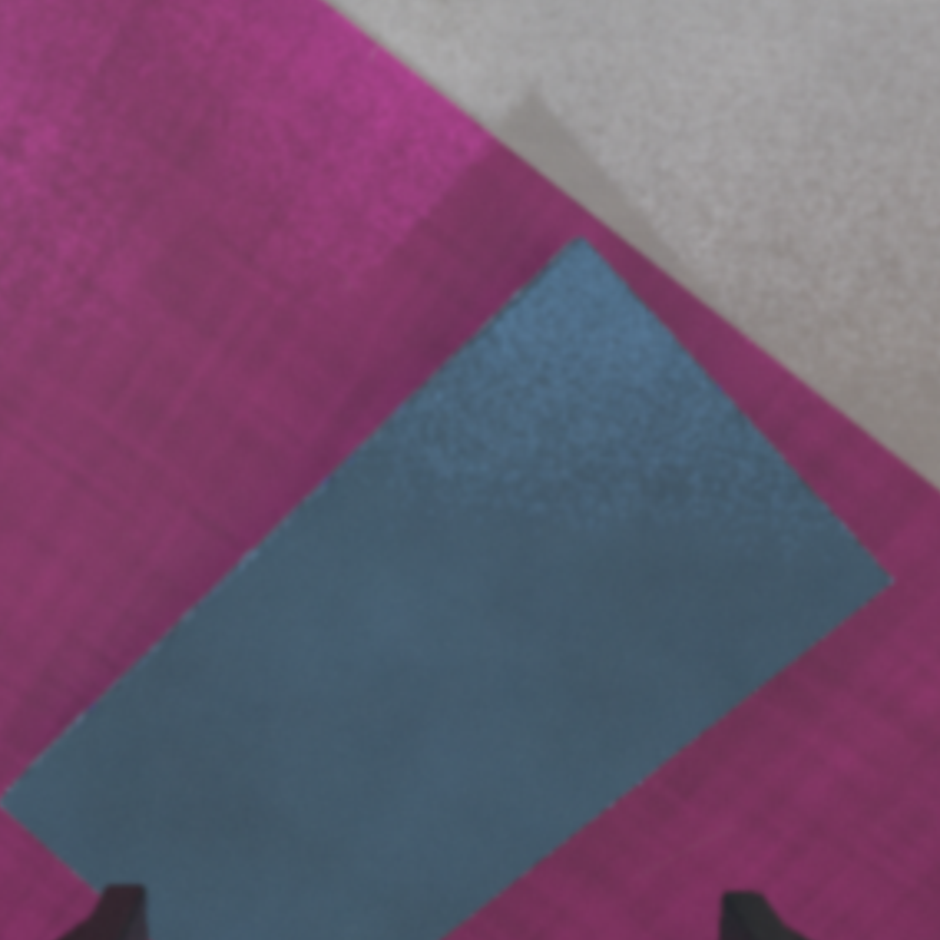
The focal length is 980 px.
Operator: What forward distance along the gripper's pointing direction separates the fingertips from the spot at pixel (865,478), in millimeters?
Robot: 97 mm
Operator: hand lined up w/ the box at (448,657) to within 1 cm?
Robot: no
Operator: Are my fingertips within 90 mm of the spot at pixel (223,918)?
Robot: no
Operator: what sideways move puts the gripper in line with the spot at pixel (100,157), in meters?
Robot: left 0.077 m
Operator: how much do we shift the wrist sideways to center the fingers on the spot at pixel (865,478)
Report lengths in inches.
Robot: right 4.5 in
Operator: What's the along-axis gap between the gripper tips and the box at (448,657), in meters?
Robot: 0.085 m
